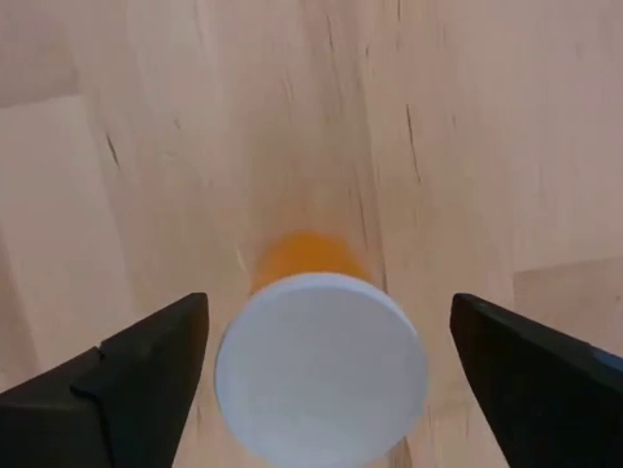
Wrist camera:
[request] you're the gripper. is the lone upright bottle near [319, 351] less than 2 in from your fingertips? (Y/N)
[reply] Y
